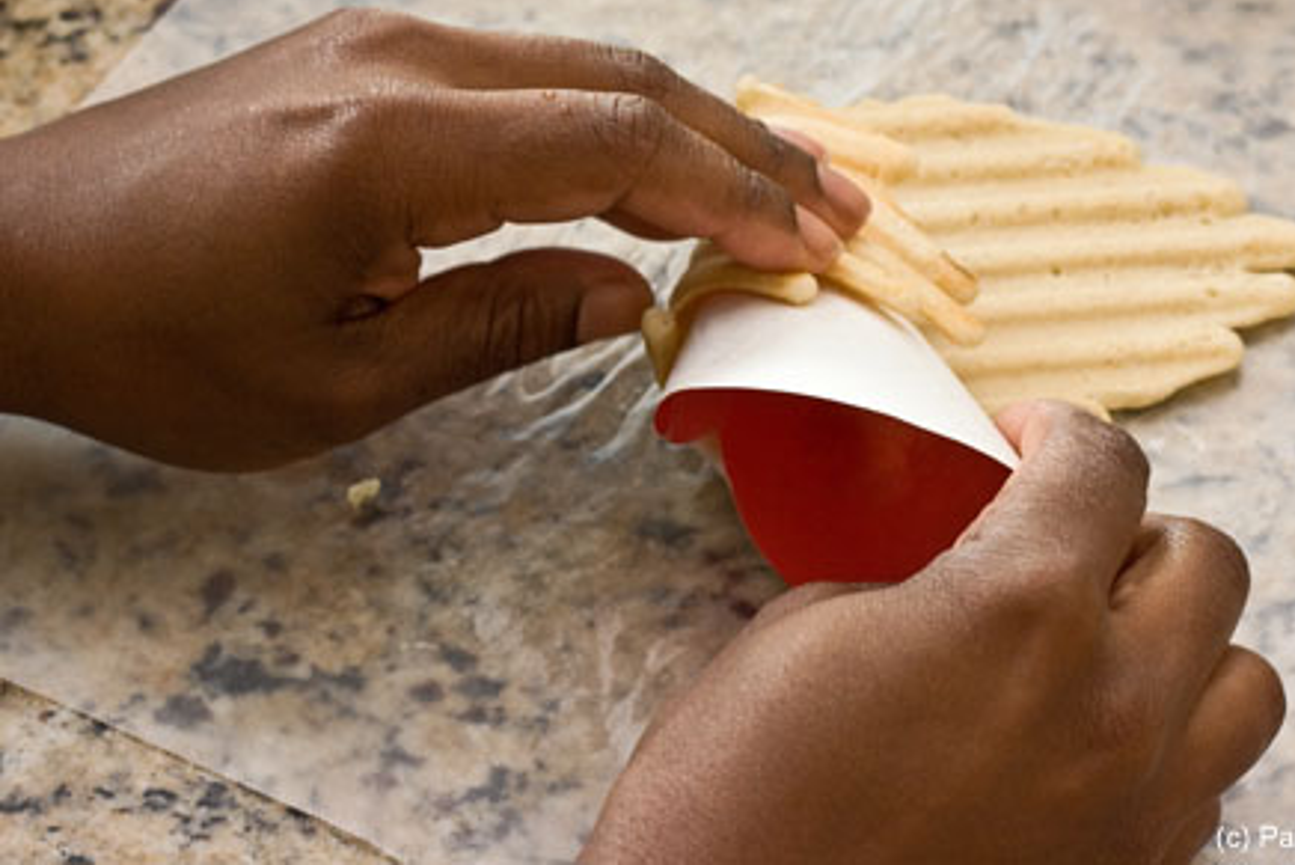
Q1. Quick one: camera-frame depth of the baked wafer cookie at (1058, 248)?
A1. approx. 57.2 cm

